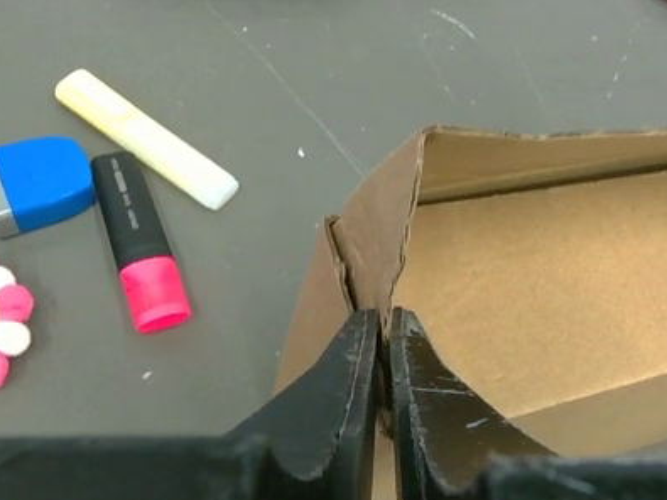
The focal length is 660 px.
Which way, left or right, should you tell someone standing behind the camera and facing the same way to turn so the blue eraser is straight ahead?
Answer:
left
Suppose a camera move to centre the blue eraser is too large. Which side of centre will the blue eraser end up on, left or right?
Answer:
right
